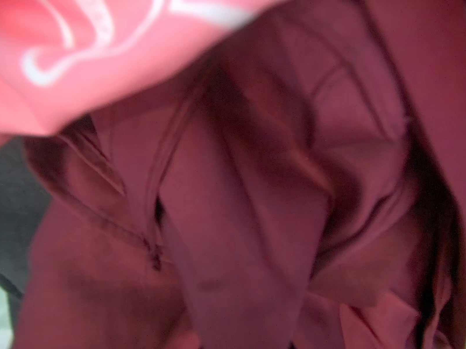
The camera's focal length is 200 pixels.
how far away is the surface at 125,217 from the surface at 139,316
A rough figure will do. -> Roughly 4 cm.
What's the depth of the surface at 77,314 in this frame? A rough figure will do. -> Roughly 8 cm.
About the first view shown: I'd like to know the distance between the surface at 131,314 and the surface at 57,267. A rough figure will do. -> Roughly 4 cm.
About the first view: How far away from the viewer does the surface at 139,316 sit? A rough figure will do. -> Roughly 9 cm.
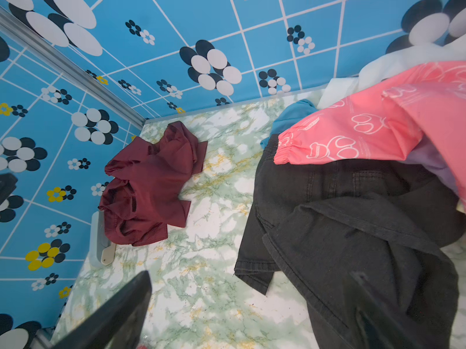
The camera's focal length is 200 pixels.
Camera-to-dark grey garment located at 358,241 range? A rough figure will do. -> Roughly 25 cm.
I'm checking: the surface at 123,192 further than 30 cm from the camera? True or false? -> True.
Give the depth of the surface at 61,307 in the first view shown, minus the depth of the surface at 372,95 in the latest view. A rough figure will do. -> -20 cm.
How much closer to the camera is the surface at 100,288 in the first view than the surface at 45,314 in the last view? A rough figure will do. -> 56 cm.
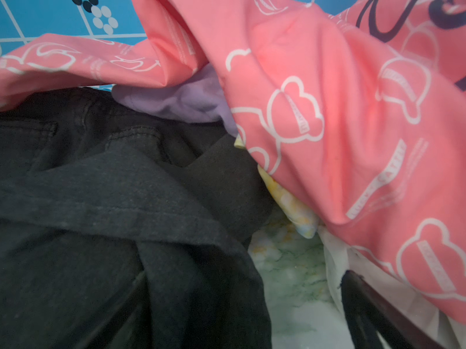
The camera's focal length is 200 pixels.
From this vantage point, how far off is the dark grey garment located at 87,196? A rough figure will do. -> Roughly 10 cm.
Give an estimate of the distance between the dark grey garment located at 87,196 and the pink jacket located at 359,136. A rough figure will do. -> Roughly 13 cm.
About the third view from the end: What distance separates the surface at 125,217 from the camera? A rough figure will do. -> Roughly 9 cm.
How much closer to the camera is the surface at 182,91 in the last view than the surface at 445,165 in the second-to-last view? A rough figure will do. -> 6 cm.
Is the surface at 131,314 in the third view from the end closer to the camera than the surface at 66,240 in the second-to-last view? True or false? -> True.
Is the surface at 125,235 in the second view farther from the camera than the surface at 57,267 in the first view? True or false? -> True.
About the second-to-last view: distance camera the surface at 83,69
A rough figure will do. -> Roughly 71 cm.
